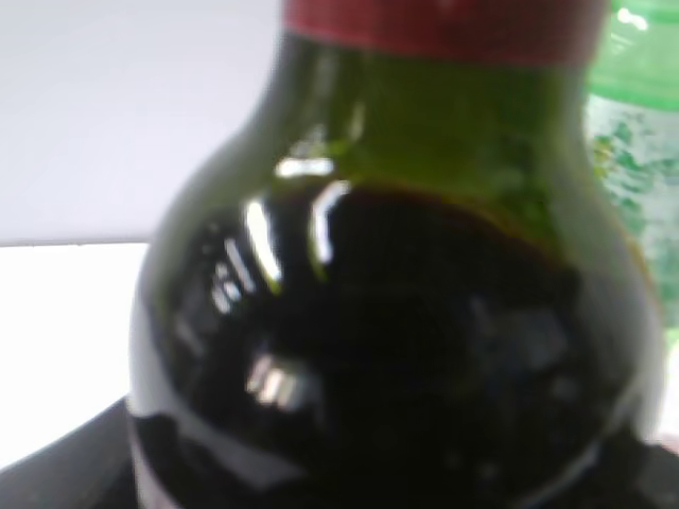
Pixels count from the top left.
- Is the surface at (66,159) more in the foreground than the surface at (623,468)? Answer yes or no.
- No
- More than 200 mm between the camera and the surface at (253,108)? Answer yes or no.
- Yes
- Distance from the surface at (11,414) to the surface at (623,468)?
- About 219 mm
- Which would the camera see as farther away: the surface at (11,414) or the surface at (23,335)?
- The surface at (23,335)
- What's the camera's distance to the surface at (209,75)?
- About 325 mm
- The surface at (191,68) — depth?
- About 321 mm
